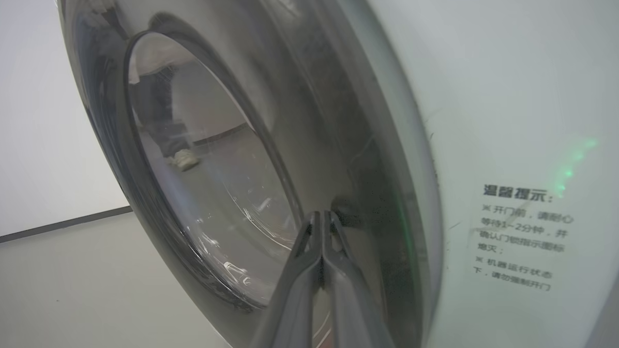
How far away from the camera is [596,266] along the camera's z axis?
2.75 inches

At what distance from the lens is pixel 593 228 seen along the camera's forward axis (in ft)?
0.232

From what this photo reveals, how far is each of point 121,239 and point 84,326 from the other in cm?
49.2

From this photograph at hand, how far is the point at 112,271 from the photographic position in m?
0.911

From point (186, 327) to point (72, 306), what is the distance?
0.457 meters

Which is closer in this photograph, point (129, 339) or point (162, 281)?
point (129, 339)

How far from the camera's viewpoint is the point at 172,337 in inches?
24.27

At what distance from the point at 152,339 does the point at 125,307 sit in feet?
0.628

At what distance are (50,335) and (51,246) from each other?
69.6 cm

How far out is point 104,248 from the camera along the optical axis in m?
1.065

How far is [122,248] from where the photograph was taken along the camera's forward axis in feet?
3.421

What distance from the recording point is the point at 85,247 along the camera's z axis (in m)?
1.094

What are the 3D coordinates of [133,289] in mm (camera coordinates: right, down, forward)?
(-573, 379, 803)

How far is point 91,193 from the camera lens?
1.272 m

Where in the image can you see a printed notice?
(521, 240)

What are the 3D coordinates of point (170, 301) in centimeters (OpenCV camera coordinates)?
(-41.0, 37.9, 73.3)
